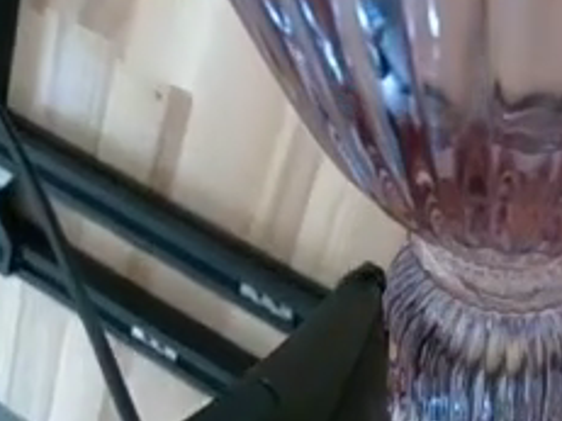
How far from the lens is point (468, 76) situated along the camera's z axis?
6.2cm

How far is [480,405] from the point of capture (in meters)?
0.092

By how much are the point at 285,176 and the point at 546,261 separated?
27.5cm

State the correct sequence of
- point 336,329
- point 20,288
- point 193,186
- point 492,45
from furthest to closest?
point 20,288 → point 193,186 → point 336,329 → point 492,45

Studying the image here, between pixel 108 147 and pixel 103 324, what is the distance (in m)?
0.087

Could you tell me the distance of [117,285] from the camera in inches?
16.00

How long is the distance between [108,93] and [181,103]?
0.139ft

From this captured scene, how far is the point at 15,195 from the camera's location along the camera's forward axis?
1.394 feet

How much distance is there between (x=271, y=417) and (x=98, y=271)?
0.354 meters

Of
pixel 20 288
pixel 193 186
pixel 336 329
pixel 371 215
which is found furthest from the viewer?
pixel 20 288

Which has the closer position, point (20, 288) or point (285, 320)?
point (285, 320)

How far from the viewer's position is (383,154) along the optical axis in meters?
0.074

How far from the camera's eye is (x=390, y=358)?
9.4cm

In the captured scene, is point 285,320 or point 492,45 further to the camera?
point 285,320

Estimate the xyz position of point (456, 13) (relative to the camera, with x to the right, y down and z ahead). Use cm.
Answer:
(1.3, -1.5, 5.8)

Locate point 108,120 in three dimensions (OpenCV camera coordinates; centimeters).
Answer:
(-8.1, -4.4, 39.9)

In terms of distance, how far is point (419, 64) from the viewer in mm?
63

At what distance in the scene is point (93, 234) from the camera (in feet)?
1.344

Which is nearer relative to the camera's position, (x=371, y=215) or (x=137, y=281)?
(x=371, y=215)

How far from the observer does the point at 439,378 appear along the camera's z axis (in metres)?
0.094

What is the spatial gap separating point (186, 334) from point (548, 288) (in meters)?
0.317

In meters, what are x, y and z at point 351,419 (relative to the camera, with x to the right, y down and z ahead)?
(0.007, 0.019, 0.073)

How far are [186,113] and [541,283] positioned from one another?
302mm
